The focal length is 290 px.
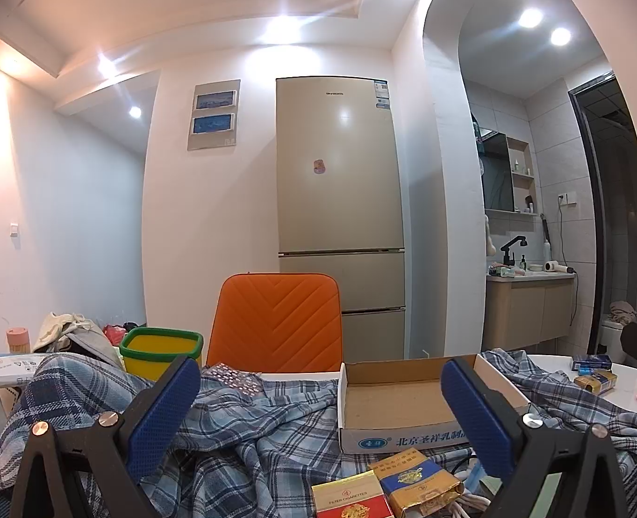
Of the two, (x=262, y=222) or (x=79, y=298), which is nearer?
(x=262, y=222)

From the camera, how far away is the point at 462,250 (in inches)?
49.03

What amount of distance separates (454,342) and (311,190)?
97.3 centimetres

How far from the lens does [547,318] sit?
1283 mm

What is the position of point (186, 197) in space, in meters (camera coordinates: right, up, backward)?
(-0.792, 0.378, -1.573)

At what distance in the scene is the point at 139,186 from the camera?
3.078 meters

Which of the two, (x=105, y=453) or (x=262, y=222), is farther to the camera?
(x=262, y=222)

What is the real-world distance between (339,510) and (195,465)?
5.81 inches

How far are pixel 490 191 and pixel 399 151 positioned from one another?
68.0 centimetres

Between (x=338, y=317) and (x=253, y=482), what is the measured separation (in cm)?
48.7

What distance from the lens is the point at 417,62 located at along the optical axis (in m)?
1.300

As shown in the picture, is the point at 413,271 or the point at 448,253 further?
the point at 413,271

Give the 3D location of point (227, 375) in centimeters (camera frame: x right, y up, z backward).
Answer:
(-14.8, -18.8, -42.1)

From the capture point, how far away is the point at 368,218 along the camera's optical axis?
1.138m

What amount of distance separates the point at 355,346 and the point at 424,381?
0.735 metres

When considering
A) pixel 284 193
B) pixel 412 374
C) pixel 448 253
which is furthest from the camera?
pixel 448 253

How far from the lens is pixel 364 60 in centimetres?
163.8

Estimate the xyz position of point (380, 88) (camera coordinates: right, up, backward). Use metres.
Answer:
(0.283, 0.792, -1.140)

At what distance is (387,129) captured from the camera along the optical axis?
1.144m

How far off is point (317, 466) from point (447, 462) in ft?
0.457

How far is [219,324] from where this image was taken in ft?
2.440

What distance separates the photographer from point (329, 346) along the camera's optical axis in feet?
2.192

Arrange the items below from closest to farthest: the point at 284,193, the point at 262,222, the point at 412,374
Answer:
the point at 412,374, the point at 284,193, the point at 262,222
